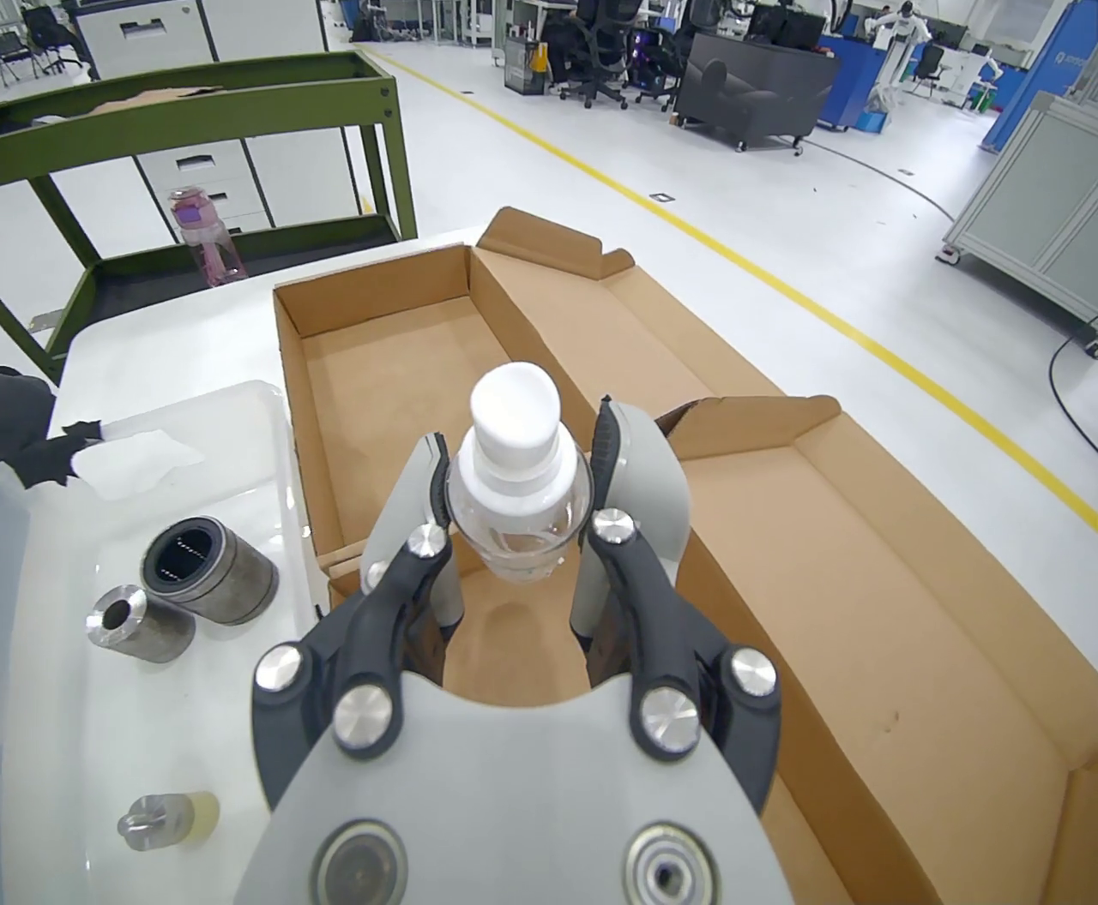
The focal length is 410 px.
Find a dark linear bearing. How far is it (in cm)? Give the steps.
Position in the image: (210, 570)
Endpoints: (153, 543), (273, 598)
Size in pixels = √((273 − 153)² + (598 − 543)²) = 132 px
True size ≈ 8.2 cm
Distance = focal length × true size ÷ size in pixels = 410 × 8.2 ÷ 132 = 25.5 cm
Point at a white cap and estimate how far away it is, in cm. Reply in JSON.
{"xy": [515, 479], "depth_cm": 8.7}
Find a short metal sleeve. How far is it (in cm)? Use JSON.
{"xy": [141, 622], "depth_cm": 23.4}
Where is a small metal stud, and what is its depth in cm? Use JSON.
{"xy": [158, 818], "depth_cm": 18.0}
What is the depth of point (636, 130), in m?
3.067
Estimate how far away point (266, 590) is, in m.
0.285
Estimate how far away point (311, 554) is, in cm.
23.0
